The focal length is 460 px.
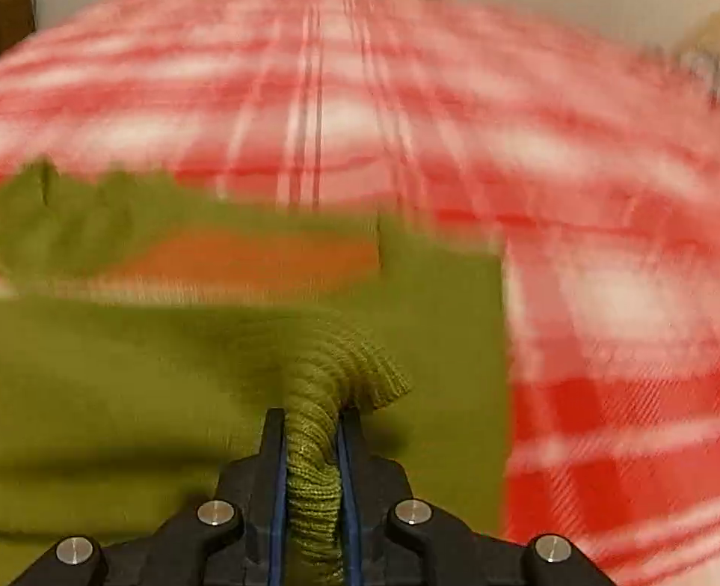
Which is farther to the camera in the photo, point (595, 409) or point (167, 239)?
point (167, 239)

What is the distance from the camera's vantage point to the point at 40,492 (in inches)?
4.14

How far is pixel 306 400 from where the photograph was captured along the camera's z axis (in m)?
0.107

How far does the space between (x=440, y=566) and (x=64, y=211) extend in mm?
239

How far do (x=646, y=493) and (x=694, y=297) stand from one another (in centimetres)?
15.0

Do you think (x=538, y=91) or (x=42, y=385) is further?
(x=538, y=91)

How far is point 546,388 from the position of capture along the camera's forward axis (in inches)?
6.95

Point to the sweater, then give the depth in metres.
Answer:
(3, 387), 0.119 metres

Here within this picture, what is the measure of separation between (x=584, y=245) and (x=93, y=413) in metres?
0.263

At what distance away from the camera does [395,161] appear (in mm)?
283

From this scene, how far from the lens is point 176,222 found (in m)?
0.213

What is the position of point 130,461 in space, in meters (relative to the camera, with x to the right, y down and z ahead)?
(-0.067, 0.050, 0.117)

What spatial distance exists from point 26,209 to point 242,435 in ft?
0.626

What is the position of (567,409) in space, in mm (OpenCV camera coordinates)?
(86, 47, 170)

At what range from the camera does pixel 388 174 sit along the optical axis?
0.888 feet

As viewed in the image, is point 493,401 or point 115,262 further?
point 115,262

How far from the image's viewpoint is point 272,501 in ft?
0.251

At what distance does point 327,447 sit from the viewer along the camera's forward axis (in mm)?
102
